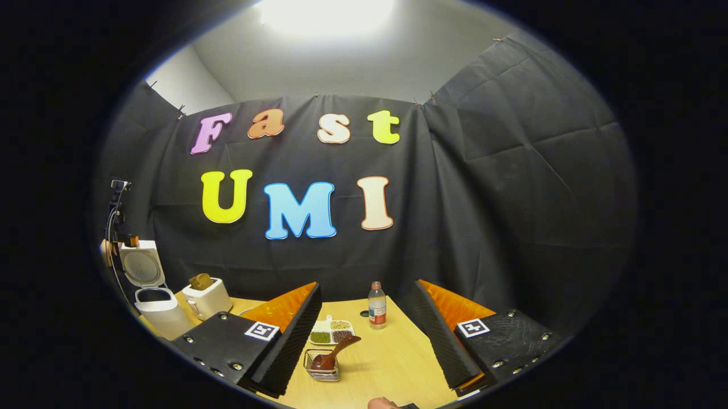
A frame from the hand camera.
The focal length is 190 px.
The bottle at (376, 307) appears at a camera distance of 49 cm.
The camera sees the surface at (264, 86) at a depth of 149 cm.
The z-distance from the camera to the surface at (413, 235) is 89 cm.
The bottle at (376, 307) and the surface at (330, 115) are 110 cm apart.
